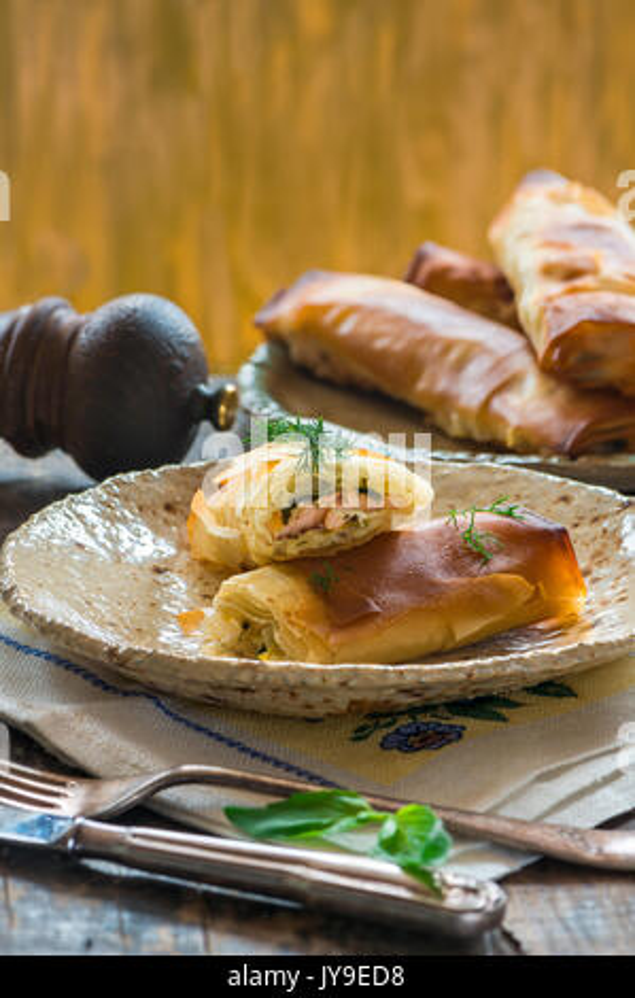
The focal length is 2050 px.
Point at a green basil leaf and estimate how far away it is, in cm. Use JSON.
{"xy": [304, 816], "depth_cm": 49.8}
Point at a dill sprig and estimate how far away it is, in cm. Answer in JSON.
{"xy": [311, 438], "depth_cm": 62.2}
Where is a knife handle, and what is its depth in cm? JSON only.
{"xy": [298, 875], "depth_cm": 46.7}
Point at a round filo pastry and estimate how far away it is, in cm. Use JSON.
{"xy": [400, 595], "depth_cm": 57.1}
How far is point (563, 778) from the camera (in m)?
0.530
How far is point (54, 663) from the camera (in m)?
0.596
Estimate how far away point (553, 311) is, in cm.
85.6
